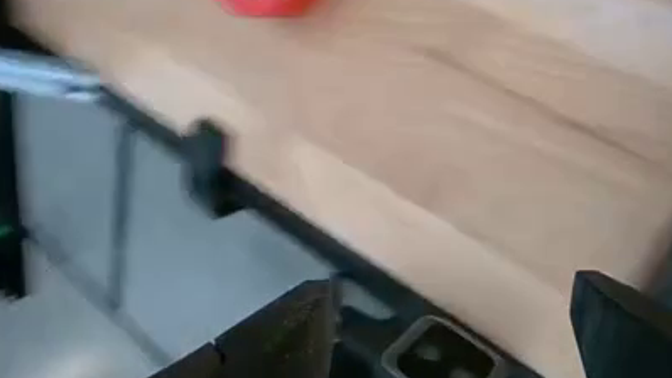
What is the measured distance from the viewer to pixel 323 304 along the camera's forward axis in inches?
3.65

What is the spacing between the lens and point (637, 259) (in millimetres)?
201

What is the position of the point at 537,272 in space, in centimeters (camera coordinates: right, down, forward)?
(8.8, 3.6, 23.0)

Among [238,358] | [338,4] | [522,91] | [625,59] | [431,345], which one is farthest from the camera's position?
[338,4]

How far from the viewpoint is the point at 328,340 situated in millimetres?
98

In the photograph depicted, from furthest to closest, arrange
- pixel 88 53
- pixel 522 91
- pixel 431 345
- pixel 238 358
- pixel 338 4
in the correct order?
pixel 88 53 > pixel 338 4 > pixel 431 345 > pixel 522 91 > pixel 238 358

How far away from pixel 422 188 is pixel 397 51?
0.064 metres

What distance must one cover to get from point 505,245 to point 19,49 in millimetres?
416

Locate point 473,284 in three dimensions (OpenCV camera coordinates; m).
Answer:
(0.065, 0.045, 0.253)

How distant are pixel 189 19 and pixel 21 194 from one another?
1.068ft

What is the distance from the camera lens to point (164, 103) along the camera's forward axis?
366 mm

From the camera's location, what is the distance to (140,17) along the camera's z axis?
35.5cm

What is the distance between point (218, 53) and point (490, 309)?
0.205 meters

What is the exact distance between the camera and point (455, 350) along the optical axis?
23.6cm

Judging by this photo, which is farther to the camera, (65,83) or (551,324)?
(65,83)

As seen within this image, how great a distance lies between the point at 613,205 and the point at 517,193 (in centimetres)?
4.0

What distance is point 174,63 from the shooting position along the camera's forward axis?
0.347 metres

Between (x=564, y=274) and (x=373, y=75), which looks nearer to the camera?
(x=564, y=274)

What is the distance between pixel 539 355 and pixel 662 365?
18.4 cm

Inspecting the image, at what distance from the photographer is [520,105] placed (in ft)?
0.706

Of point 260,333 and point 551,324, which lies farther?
point 551,324

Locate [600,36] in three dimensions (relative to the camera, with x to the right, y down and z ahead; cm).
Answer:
(9.6, -5.6, 18.9)

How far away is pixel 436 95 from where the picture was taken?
23.9 centimetres
